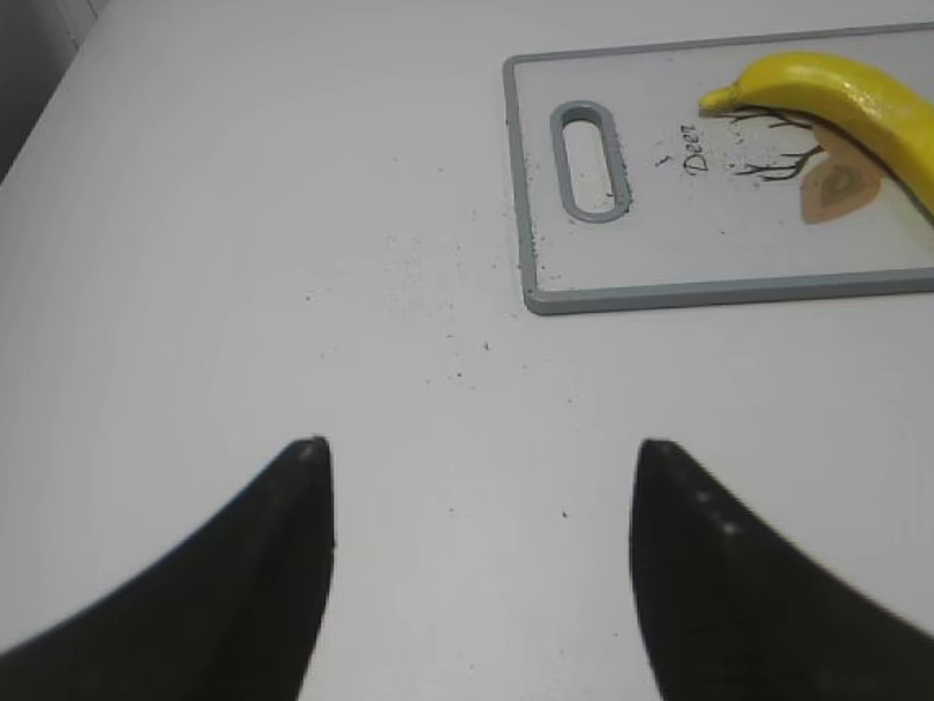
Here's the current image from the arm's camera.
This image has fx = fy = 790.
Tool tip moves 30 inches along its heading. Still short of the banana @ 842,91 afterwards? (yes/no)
no
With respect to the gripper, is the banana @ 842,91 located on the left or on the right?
right
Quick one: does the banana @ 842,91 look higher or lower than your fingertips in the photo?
higher
